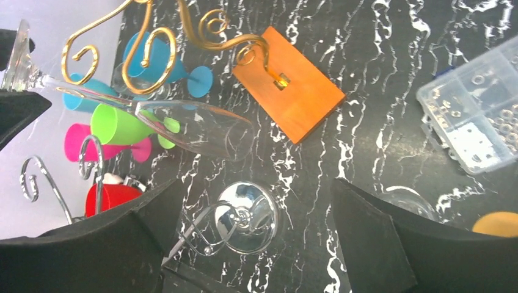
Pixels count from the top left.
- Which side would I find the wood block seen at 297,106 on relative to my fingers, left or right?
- Right.
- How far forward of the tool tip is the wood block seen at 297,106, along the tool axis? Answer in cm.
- 28.3 centimeters.
